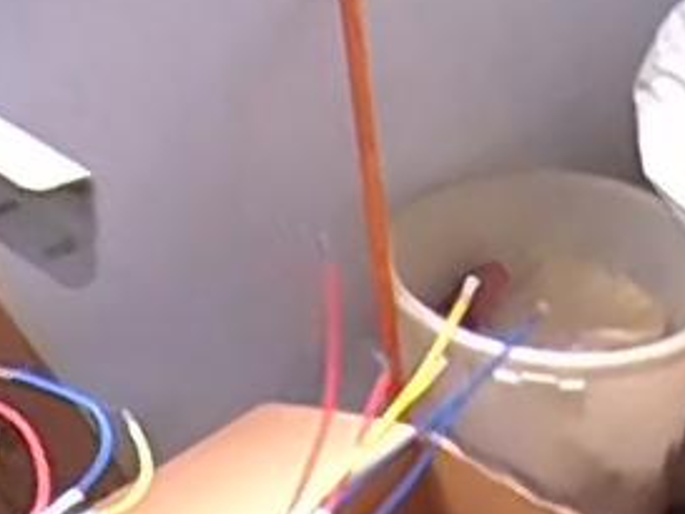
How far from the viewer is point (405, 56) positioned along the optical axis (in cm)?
169.5

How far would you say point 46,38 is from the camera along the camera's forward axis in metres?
1.388

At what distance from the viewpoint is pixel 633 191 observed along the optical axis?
5.790ft

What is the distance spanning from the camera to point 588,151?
1.789m

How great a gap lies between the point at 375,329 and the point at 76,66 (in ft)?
1.329

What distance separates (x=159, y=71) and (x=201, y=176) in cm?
12.1

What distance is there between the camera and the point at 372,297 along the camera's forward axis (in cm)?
155.4

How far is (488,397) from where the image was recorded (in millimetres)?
1496

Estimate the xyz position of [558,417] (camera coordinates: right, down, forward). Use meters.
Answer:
(0.219, 0.164, 1.498)

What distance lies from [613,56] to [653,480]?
0.501 m

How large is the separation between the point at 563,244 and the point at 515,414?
309 millimetres

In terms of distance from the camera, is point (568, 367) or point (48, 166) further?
point (568, 367)

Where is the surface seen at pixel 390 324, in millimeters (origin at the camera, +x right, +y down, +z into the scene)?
(51, 71, 1564)

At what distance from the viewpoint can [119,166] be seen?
58.05 inches

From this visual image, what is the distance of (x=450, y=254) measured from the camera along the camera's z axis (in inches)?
68.24

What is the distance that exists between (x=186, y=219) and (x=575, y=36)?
0.518 m

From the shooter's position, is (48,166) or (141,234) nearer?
(48,166)

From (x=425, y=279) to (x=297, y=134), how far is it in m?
0.291

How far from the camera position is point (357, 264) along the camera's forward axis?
62.16 inches

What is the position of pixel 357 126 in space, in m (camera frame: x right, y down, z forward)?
(0.017, -0.138, 1.581)
